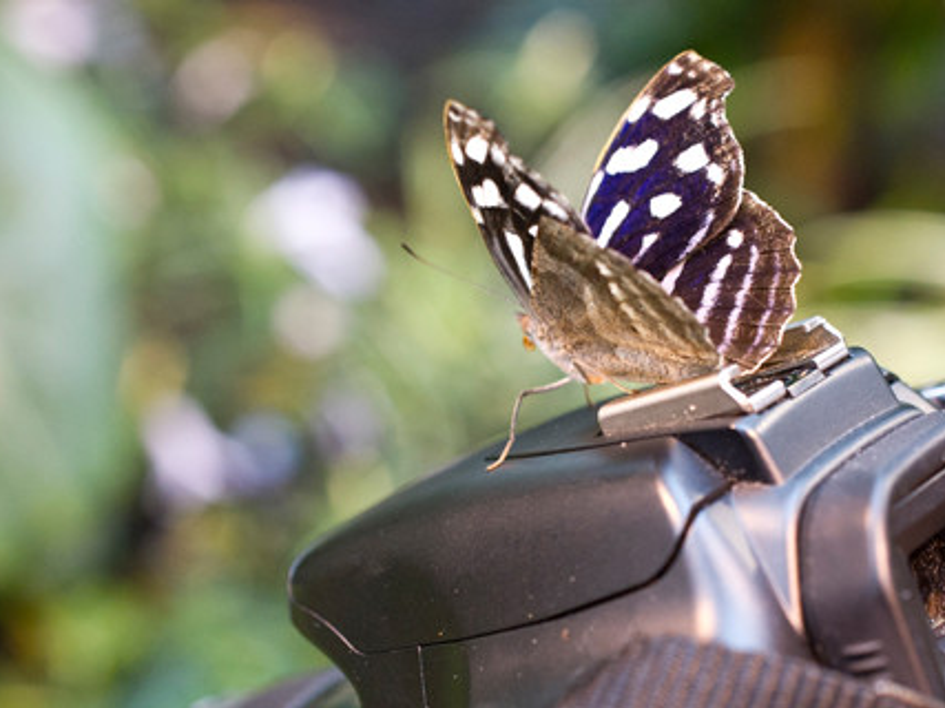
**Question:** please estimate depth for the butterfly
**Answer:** 23.1 cm.

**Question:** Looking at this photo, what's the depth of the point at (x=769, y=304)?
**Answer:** 22.6 cm.

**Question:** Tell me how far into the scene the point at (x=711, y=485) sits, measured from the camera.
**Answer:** 20.5 cm.

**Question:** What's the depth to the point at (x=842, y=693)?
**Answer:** 18.8 cm.

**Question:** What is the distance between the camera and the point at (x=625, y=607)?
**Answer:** 20.2 cm.

